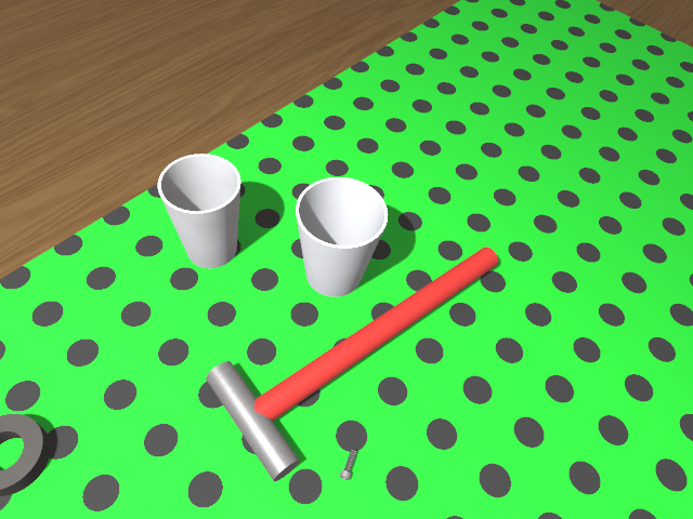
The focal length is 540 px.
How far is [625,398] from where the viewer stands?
0.54 metres

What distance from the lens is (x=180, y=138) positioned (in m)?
1.68

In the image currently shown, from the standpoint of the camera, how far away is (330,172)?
67.4 cm

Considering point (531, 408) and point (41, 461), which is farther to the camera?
point (531, 408)

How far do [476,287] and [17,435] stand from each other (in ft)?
1.50

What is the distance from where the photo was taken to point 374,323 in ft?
1.74

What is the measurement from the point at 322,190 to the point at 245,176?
165 millimetres

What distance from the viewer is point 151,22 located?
200.7 cm

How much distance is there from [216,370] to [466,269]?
10.82 inches

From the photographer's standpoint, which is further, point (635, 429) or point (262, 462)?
point (635, 429)

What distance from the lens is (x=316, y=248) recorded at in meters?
0.49

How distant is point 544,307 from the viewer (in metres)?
0.59

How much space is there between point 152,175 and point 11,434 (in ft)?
4.03

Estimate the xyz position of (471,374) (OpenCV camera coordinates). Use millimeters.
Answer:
(123, 114, 535)

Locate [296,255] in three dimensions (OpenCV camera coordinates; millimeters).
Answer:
(-55, -4, 597)

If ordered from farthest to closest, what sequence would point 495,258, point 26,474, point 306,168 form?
point 306,168 > point 495,258 > point 26,474

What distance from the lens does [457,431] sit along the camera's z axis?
50.1 centimetres
